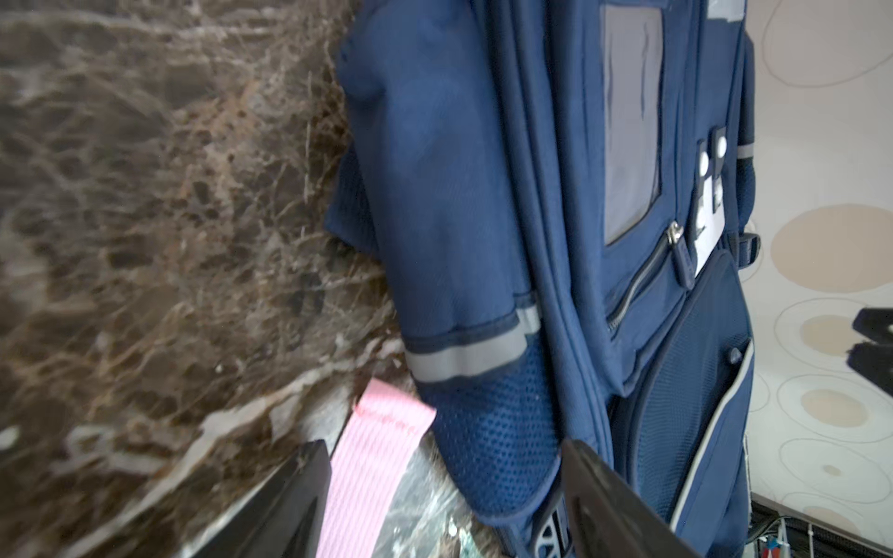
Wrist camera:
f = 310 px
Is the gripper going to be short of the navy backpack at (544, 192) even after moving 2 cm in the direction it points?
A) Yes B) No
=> A
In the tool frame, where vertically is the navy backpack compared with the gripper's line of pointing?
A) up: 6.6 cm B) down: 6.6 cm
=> A
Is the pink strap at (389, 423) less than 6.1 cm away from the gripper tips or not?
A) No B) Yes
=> B
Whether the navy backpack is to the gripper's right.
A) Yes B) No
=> A
